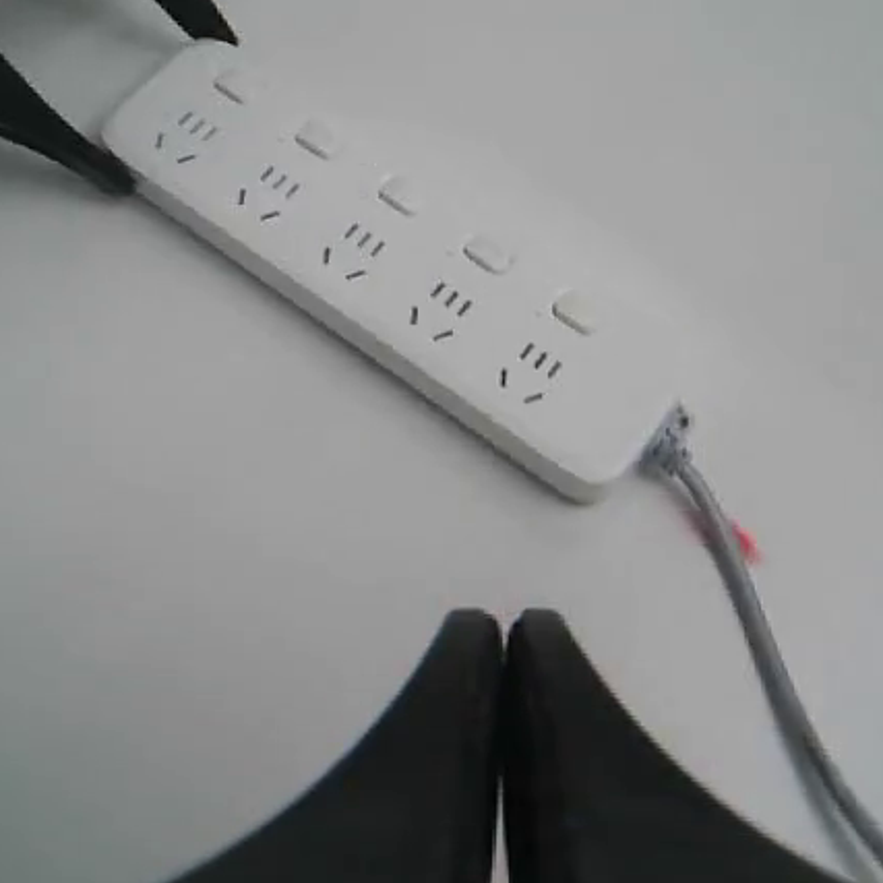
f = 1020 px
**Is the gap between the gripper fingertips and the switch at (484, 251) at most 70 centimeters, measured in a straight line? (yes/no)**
yes

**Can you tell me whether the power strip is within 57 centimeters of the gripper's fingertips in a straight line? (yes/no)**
yes

